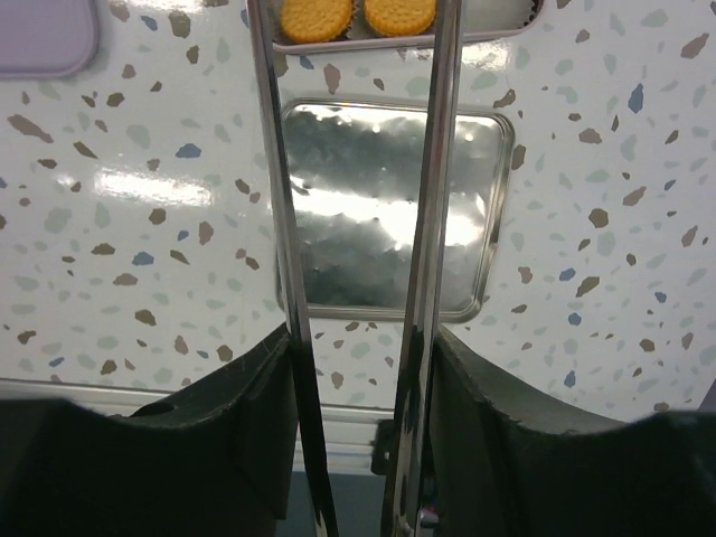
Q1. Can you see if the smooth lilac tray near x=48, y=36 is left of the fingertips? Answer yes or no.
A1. Yes.

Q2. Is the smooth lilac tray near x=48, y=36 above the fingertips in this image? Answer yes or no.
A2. Yes.

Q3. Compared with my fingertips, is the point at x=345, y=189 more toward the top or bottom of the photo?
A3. Top.

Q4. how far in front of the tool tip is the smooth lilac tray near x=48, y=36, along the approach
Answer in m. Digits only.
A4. 0.238

